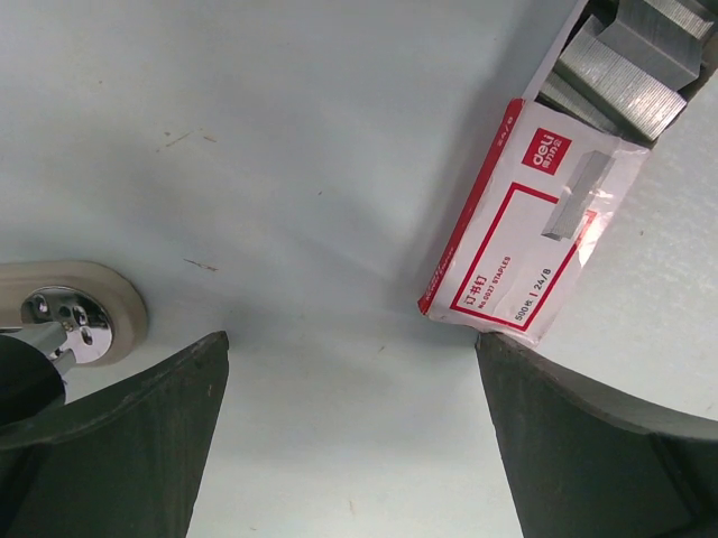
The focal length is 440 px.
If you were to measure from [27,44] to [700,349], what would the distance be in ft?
0.74

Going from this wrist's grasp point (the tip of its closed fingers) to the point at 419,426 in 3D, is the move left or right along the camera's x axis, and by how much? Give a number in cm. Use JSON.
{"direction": "right", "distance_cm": 2.3}

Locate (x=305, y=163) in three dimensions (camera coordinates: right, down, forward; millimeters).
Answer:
(-16, -31, 125)

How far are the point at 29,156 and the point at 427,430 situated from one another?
0.16m

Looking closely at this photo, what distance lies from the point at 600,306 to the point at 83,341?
0.548 ft

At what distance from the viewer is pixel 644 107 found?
11.2 centimetres

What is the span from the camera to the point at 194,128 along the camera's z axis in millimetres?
121

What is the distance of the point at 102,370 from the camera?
6.05 inches

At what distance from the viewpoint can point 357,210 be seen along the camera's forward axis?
13.1 centimetres

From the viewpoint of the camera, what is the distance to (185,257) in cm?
13.7

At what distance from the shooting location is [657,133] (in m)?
0.11

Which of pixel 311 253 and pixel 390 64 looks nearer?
pixel 390 64

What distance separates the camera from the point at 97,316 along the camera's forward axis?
133 millimetres

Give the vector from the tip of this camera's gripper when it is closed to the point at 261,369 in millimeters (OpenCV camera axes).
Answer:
(-34, 17, 6)

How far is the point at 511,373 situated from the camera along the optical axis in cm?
10.4

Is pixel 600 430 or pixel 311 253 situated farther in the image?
pixel 311 253

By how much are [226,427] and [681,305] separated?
0.15 metres

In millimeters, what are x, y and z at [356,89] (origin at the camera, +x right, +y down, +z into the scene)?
(-2, -49, 117)

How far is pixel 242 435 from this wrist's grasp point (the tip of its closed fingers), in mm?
66

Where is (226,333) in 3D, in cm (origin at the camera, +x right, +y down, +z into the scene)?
(-3.9, 1.7, 12.5)

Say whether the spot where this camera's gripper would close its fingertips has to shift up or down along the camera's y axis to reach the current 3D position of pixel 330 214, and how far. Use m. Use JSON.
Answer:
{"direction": "up", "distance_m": 0.035}

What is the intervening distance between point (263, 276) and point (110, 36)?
0.247 feet

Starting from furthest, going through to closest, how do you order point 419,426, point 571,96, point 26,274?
1. point 419,426
2. point 26,274
3. point 571,96

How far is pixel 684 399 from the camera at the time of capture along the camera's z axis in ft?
0.53

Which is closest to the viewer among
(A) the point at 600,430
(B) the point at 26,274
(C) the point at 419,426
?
(A) the point at 600,430

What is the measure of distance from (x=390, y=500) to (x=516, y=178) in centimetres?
14.1

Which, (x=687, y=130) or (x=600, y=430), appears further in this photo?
(x=687, y=130)
